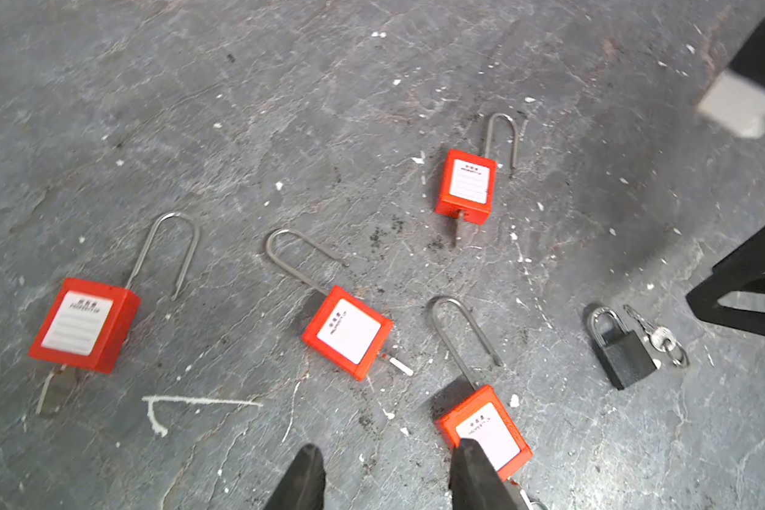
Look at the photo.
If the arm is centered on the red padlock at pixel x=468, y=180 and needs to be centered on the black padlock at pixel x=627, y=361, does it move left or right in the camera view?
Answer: right
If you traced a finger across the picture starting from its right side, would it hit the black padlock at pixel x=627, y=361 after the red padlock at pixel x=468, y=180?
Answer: no
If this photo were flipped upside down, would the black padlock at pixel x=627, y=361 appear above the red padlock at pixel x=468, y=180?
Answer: yes
